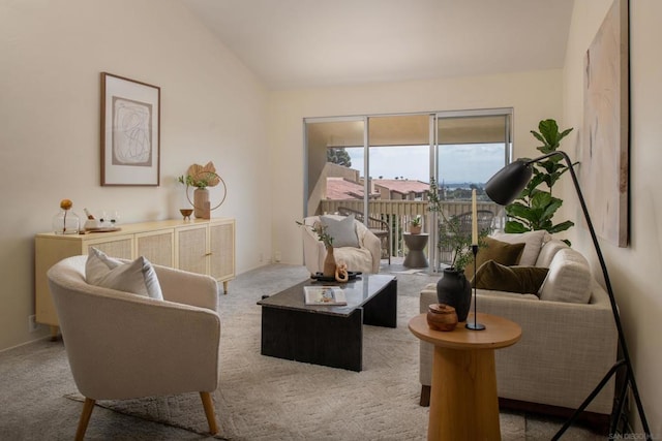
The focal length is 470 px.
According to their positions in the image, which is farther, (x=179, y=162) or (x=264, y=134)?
(x=264, y=134)

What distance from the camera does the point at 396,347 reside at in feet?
10.6

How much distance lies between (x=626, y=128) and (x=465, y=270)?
1.38 metres

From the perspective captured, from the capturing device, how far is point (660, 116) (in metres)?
1.76

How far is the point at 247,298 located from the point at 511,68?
3992 millimetres

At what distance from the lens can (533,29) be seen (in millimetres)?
4793

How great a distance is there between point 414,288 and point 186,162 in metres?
2.82

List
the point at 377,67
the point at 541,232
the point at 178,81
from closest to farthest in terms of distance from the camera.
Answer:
the point at 541,232
the point at 178,81
the point at 377,67

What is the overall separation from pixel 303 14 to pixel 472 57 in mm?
1974

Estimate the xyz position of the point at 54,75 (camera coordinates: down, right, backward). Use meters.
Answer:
(-1.07, -2.05, -3.48)

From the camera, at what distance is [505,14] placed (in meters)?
4.60

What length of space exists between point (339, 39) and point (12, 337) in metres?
4.18

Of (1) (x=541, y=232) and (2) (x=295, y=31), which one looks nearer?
(1) (x=541, y=232)

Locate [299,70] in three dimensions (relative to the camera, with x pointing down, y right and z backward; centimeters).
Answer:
(-193, -41, -605)

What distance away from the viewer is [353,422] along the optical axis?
2.22 metres

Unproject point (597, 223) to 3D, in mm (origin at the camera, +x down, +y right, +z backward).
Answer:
(19, 1623, -2865)

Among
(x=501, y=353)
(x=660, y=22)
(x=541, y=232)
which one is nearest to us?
(x=660, y=22)

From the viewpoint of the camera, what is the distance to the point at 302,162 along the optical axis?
6.59 meters

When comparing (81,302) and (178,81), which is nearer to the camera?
(81,302)

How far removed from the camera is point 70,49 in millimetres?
3607

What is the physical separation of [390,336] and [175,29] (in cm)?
368

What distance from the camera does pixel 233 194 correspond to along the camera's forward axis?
583cm

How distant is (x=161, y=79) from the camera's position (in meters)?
4.61
